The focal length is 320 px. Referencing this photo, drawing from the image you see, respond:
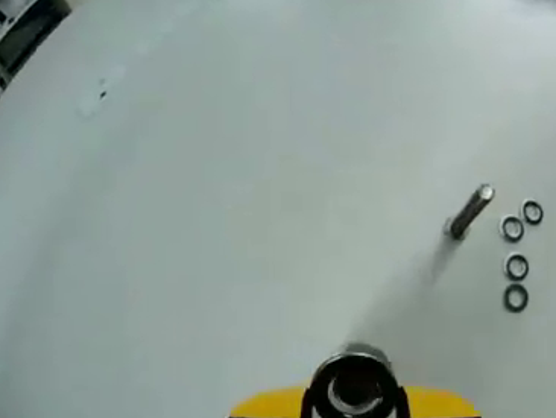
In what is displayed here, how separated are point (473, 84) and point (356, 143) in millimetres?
125

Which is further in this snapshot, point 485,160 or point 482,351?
point 485,160

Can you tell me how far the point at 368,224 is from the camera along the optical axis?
0.675 feet

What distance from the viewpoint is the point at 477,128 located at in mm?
212

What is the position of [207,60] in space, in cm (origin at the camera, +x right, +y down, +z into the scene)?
(-8.2, -16.0, 31.8)

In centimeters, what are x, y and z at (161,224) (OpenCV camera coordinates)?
(-9.5, 1.0, 25.0)

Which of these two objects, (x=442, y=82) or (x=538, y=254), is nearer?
(x=538, y=254)

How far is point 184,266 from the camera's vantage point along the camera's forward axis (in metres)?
0.230

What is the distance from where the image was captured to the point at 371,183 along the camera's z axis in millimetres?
216

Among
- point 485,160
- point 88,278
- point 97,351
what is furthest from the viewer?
point 88,278

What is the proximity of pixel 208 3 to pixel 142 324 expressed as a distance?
0.400 metres

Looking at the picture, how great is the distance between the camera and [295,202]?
0.739 ft

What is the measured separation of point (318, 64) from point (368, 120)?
0.268ft

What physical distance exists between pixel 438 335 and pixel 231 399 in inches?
5.57

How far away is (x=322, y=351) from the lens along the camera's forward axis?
18.3cm

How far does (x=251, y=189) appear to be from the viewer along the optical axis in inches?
9.40

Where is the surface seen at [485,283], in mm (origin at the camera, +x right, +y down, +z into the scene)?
(131, 46, 170)

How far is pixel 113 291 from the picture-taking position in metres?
0.242

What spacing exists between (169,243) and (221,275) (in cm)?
5.4

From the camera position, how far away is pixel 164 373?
0.205m

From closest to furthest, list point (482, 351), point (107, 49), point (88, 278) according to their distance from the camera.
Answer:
point (482, 351) → point (88, 278) → point (107, 49)

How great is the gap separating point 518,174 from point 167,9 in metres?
0.503

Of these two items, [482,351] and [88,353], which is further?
[88,353]
